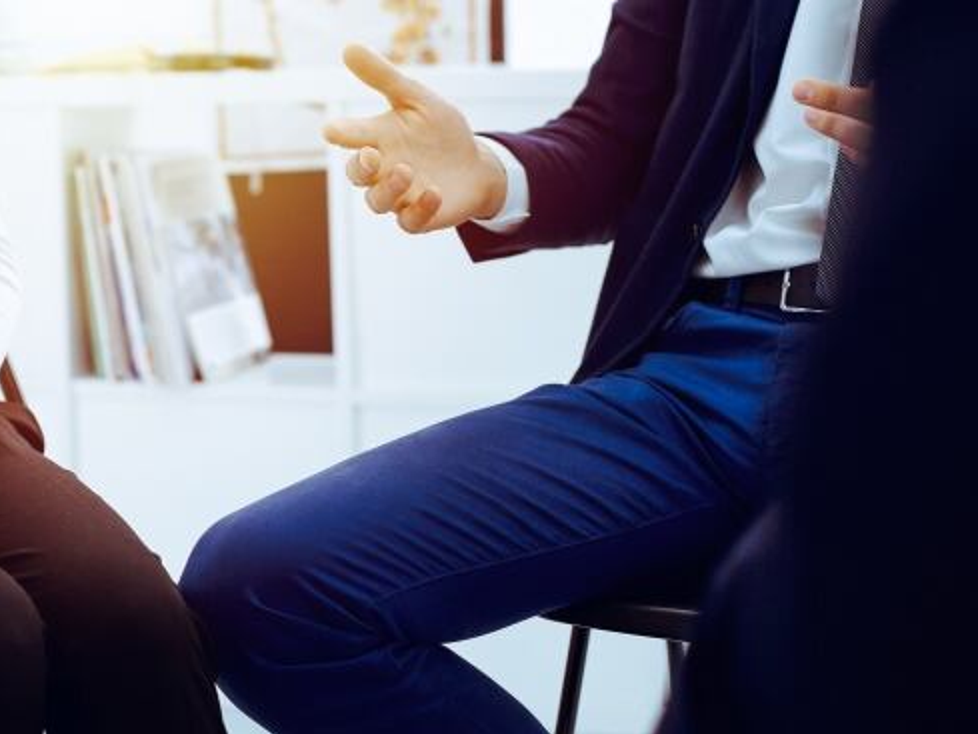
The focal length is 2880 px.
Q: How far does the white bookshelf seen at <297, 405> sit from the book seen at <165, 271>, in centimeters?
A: About 23.7cm.
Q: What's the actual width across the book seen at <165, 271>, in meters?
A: About 0.219m.
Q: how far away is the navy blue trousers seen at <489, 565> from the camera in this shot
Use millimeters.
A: About 2405mm.
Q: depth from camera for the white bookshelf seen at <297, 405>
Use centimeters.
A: About 364.7cm.
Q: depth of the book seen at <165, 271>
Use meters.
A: About 3.628m.
